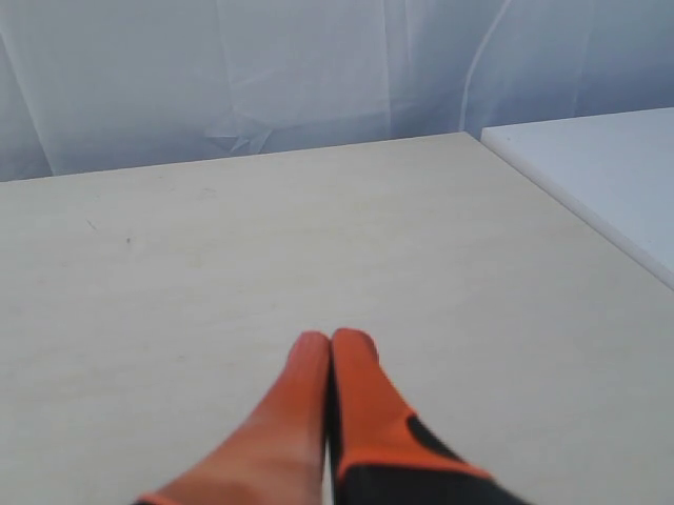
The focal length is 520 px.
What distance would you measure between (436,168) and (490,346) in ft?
0.95

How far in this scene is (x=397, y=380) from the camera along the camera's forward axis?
346 mm

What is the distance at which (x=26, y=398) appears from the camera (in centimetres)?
34.3

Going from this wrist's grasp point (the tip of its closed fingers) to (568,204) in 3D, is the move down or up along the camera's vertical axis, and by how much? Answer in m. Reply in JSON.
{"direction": "up", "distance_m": 0.059}

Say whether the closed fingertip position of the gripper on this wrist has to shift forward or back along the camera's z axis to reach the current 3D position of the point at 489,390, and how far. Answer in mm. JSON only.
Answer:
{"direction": "forward", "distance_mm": 216}

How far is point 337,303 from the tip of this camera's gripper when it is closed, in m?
0.29

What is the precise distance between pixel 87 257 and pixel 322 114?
13.90 inches

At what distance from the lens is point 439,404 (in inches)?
12.92

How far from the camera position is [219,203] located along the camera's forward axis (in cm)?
56.0

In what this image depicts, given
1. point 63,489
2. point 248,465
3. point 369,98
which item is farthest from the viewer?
point 369,98

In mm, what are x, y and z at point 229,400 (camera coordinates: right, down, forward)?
(-69, 110, 336)

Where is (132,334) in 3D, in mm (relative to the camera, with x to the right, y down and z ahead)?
(-153, 78, 391)

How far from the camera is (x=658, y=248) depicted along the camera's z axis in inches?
17.66

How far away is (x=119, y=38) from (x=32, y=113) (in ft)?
0.47

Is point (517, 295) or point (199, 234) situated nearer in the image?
point (517, 295)

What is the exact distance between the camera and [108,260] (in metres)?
0.48

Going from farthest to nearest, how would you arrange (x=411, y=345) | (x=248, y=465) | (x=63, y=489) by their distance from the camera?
1. (x=411, y=345)
2. (x=63, y=489)
3. (x=248, y=465)

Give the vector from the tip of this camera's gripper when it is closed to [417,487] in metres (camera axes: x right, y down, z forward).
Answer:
(0.010, -0.001, -0.058)

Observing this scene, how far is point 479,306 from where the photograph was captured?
0.41m

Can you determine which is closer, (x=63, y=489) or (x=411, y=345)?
(x=63, y=489)

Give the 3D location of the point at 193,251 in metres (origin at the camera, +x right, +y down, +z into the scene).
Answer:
(-0.133, 0.020, 0.483)

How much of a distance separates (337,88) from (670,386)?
1.638 ft

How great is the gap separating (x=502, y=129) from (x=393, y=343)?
16.46 inches

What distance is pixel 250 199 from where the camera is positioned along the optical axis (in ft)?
1.86

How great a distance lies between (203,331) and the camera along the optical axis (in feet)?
1.28

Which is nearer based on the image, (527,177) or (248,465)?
(248,465)

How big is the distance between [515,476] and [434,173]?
38.0cm
